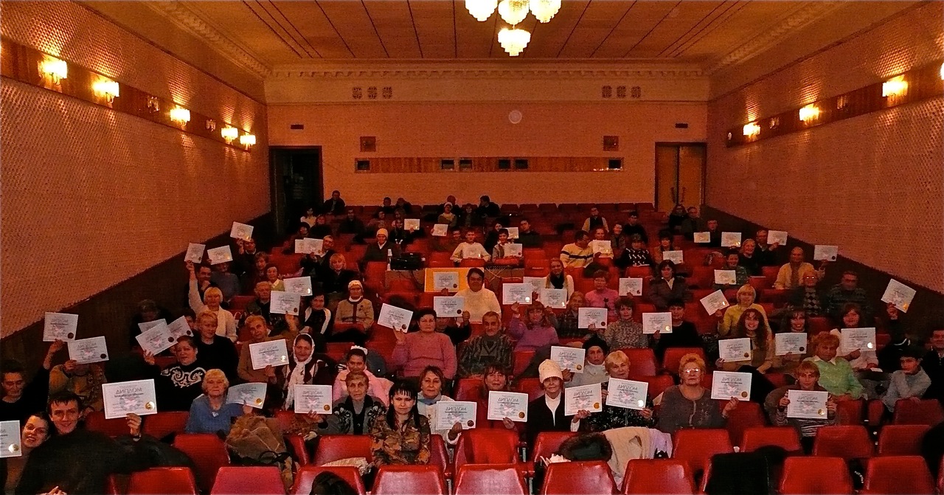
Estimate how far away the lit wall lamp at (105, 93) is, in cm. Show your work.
Edge pixels: (105, 78), (106, 105)
Real size ≈ 31.1 cm
Apparent size = √((106 − 105)² + (105 − 78)²) = 27 px
Focal length ≈ 650 px
Depth = focal length × real size / apparent size = 650 × 31.1 / 27 = 748.7 cm
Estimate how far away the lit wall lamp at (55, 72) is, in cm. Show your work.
Edge pixels: (50, 56), (51, 84)
Real size ≈ 27.3 cm
Apparent size = √((51 − 50)² + (84 − 56)²) = 28 px
Depth = focal length × real size / apparent size = 650 × 27.3 / 28 = 633.8 cm
